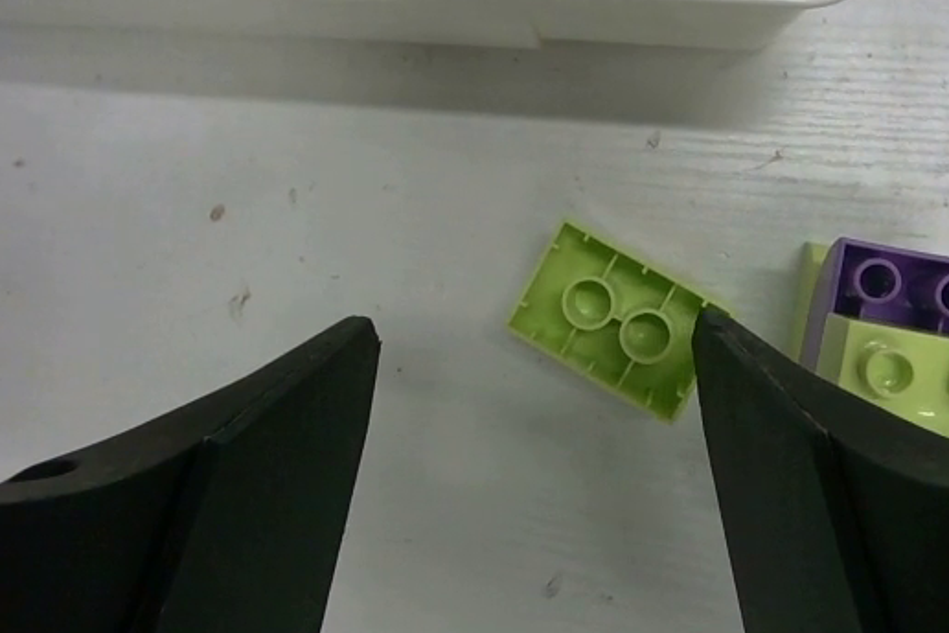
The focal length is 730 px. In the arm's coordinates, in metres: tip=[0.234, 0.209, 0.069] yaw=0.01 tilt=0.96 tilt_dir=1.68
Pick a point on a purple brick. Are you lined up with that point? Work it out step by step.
Purple brick: pixel (914, 291)
Where the gripper would land, going straight down: (557, 323)
Error right in the picture ≈ 0.078 m
Error up in the picture ≈ 0.006 m
Picture right, in the arm's axes = (cos(yaw), sin(yaw)) = (cos(0.01), sin(0.01)) = (1.000, 0.010)
Picture up, in the arm's axes = (-sin(yaw), cos(yaw)) = (-0.010, 1.000)
Move = error right × picture right + error up × picture up = 0.078 × (1.000, 0.010) + 0.006 × (-0.010, 1.000) = (0.078, 0.007) m
Goal = tip + move = (0.234, 0.209) + (0.078, 0.007) = (0.312, 0.216) m
Distance to move = √(0.078² + 0.007²) = 0.078 m
Lined up (within 0.02 m)? 0.078 ≥ 0.02, so no
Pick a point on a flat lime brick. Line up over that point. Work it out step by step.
Flat lime brick: pixel (615, 319)
Where the gripper would land, going straight down: (557, 323)
Error right in the picture ≈ 0.014 m
Error up in the picture ≈ 0.001 m
Picture right, in the arm's axes = (cos(yaw), sin(yaw)) = (cos(0.01), sin(0.01)) = (1.000, 0.010)
Picture up, in the arm's axes = (-sin(yaw), cos(yaw)) = (-0.010, 1.000)
Move = error right × picture right + error up × picture up = 0.014 × (1.000, 0.010) + 0.001 × (-0.010, 1.000) = (0.014, 0.001) m
Goal = tip + move = (0.234, 0.209) + (0.014, 0.001) = (0.248, 0.210) m
Distance to move = √(0.014² + 0.001²) = 0.014 m
Lined up already (within 0.02 m)? 0.014 < 0.02, so yes
